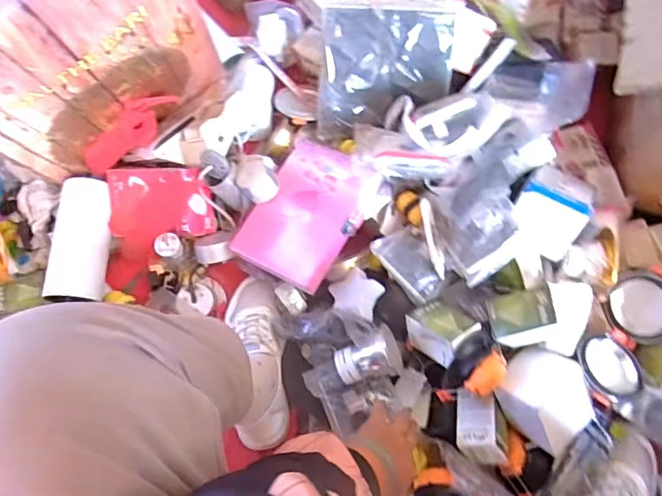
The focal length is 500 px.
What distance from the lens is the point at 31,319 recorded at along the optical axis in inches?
11.90

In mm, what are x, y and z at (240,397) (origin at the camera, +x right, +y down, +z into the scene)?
(-99, 162, 538)

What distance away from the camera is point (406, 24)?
0.720 m

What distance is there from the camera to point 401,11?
2.333 ft

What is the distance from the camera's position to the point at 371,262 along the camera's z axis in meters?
0.730

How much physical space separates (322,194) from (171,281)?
272 mm

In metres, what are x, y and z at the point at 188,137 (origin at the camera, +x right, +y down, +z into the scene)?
(-0.215, -0.167, 0.743)

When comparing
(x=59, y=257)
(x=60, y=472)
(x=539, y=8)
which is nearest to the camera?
(x=60, y=472)

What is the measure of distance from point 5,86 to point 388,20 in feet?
1.630

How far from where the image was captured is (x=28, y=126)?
22.49 inches

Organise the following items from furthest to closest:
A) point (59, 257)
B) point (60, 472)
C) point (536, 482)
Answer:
1. point (59, 257)
2. point (536, 482)
3. point (60, 472)

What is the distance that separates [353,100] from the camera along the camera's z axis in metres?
0.772

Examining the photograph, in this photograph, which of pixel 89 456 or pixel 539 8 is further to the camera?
pixel 539 8

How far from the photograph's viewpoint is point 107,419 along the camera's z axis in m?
0.297

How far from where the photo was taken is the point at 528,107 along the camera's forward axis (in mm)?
742

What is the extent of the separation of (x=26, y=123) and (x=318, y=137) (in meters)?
0.415

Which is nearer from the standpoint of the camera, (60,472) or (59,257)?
(60,472)

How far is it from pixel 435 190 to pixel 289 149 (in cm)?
24.2

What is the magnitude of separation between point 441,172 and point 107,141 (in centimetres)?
48.9

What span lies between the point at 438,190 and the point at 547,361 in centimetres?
26.8

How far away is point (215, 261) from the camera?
75.0 cm

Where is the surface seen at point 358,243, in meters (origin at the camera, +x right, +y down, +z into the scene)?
(0.041, -0.007, 0.738)

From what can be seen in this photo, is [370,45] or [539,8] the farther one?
[539,8]
